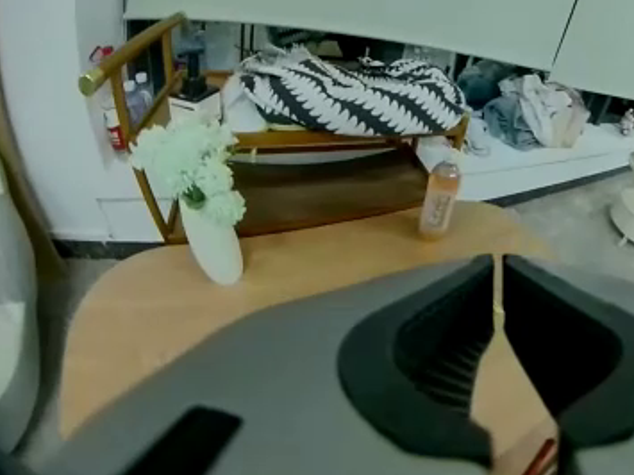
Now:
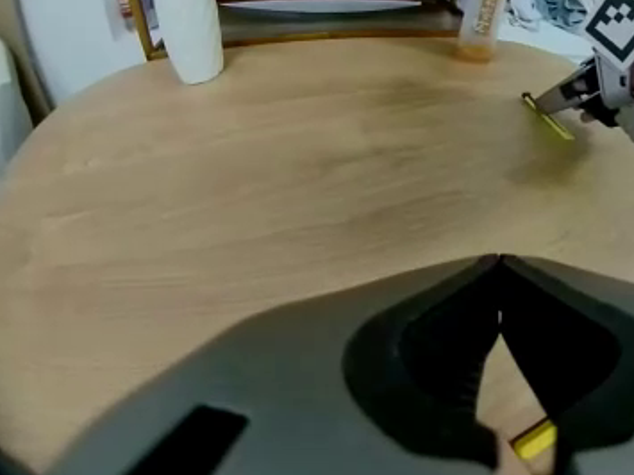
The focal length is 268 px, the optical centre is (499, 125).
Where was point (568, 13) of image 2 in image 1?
[517, 132]
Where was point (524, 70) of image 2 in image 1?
[475, 236]
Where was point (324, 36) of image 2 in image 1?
[314, 224]
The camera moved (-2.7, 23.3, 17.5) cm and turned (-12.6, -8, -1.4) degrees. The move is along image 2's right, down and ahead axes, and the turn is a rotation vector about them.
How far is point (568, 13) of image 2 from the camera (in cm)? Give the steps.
In image 1: (517, 132)
Lens distortion: too large to triangulate
Estimated depth ~ 107.8 cm
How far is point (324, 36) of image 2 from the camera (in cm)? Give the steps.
In image 1: (314, 224)
Lens distortion: too large to triangulate
Estimated depth ~ 39.3 cm
